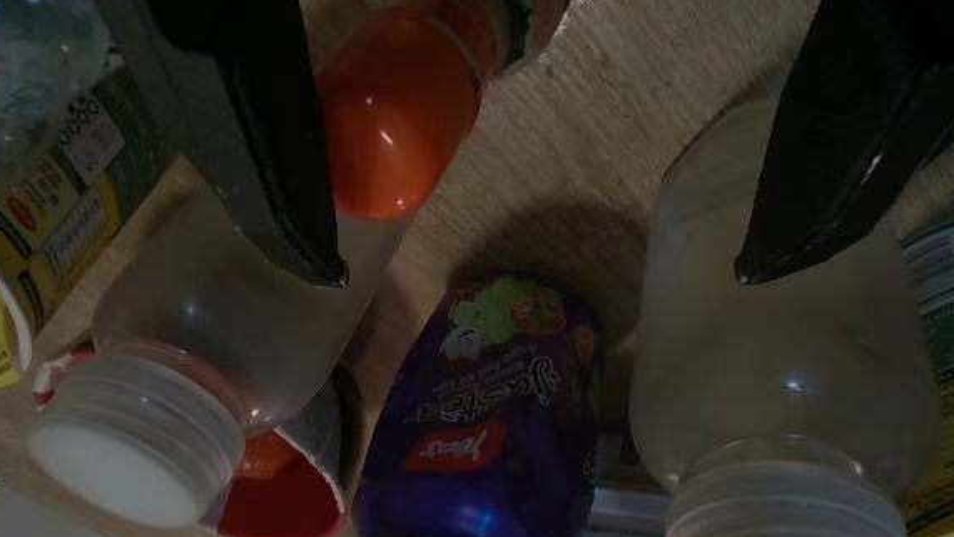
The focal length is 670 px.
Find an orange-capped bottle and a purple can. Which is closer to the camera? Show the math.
Orange-capped bottle: pixel (403, 82), depth ≈ 10.2 cm
Purple can: pixel (477, 484), depth ≈ 16.2 cm
Compare the depths: 10.2 < 16.2
Closer to the camera: orange-capped bottle
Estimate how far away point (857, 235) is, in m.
0.086
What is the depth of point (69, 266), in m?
0.156
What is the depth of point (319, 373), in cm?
15.8
